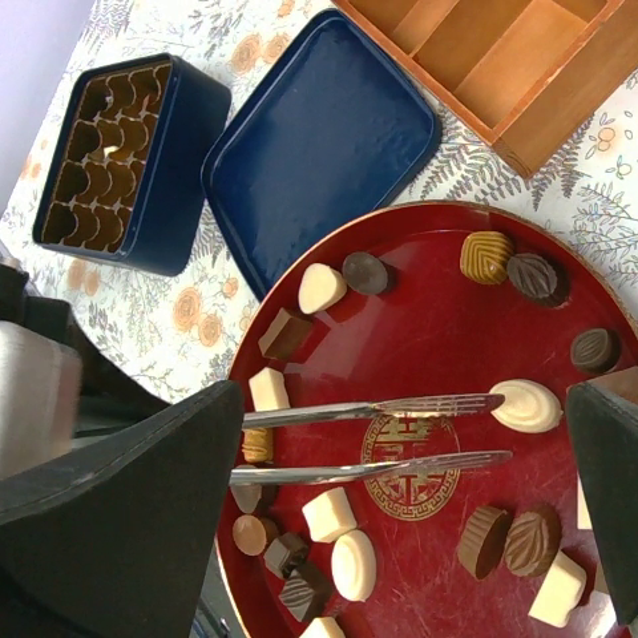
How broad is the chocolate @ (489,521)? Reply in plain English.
About 2.2 centimeters across.

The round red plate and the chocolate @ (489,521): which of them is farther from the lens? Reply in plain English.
the round red plate

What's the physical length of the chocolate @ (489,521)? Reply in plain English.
Best guess, 3.4 centimeters.

